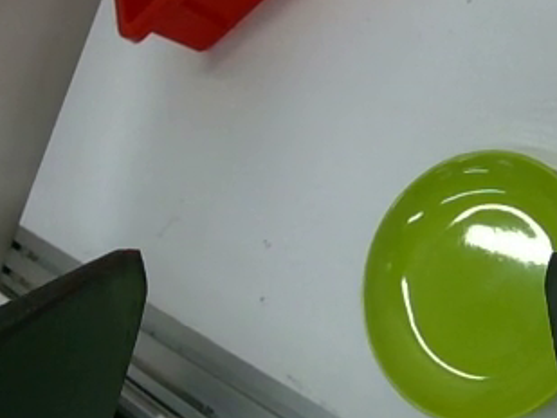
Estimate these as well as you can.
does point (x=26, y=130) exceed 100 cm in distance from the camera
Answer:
Nope
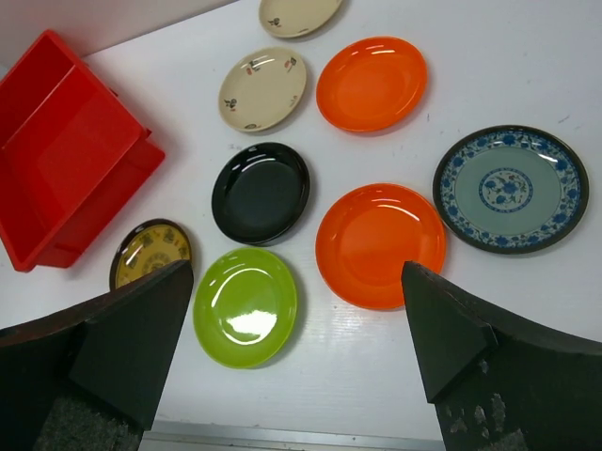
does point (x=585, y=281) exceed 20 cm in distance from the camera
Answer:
Yep
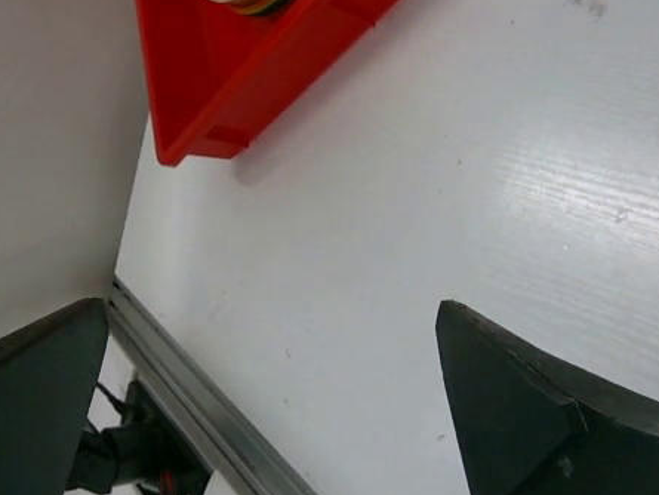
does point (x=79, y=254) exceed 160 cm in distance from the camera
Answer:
Nope
